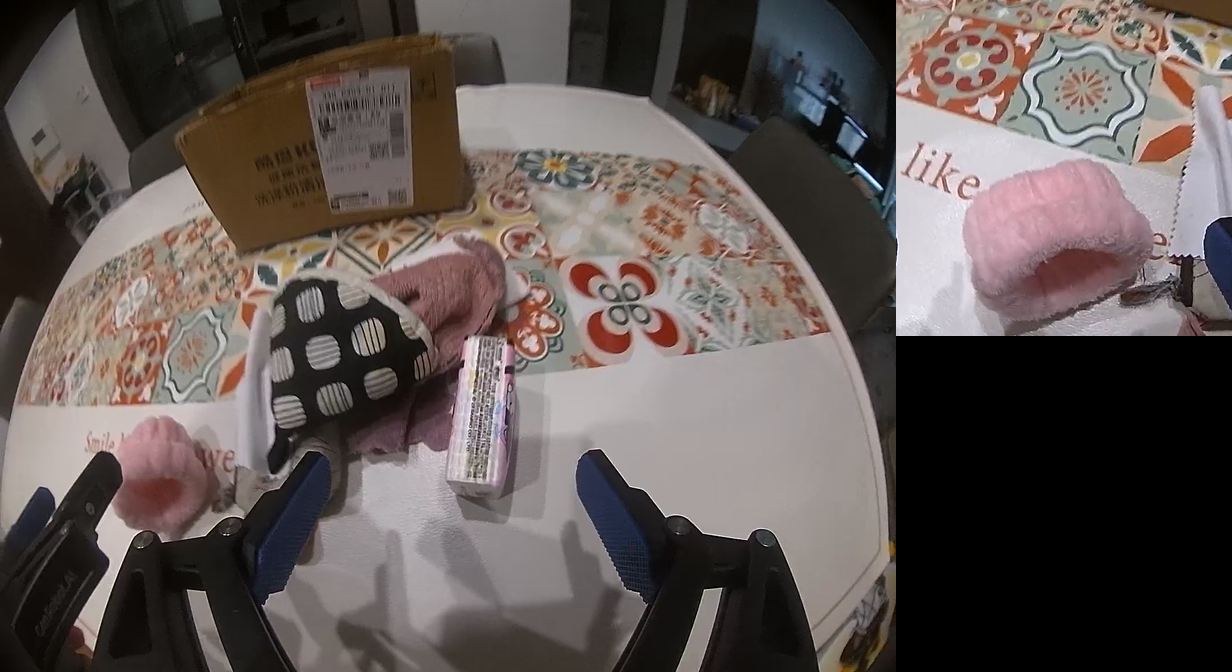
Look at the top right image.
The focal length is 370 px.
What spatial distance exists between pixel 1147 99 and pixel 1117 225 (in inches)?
5.15

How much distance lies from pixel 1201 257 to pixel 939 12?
28.9cm

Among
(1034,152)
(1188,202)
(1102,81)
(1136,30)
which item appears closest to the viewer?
(1188,202)

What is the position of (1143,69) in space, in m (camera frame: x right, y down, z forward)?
(0.060, -0.073, 0.270)

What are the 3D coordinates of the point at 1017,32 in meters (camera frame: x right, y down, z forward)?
(-0.038, -0.109, 0.289)

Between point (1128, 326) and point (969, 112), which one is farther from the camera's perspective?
point (969, 112)

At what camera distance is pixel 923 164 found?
0.746ft

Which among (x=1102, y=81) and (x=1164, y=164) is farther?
(x=1102, y=81)

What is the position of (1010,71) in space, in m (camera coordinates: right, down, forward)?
(-0.039, -0.071, 0.267)

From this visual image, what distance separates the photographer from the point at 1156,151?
0.773 feet

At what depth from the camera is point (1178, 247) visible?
7.83 inches

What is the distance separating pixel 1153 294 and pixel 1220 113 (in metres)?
0.125

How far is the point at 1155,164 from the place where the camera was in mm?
231

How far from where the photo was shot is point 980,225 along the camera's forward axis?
0.518 feet

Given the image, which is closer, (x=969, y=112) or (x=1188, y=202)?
(x=1188, y=202)

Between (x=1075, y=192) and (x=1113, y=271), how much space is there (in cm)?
4.7

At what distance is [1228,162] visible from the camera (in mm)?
209

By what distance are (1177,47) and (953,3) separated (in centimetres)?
20.5

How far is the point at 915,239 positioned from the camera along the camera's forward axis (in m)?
0.204

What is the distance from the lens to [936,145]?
9.24 inches

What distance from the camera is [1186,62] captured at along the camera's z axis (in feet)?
0.902

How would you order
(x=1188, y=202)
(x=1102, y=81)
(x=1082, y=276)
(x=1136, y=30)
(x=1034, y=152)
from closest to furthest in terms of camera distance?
(x=1082, y=276) → (x=1188, y=202) → (x=1034, y=152) → (x=1102, y=81) → (x=1136, y=30)

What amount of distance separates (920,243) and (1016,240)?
0.291ft
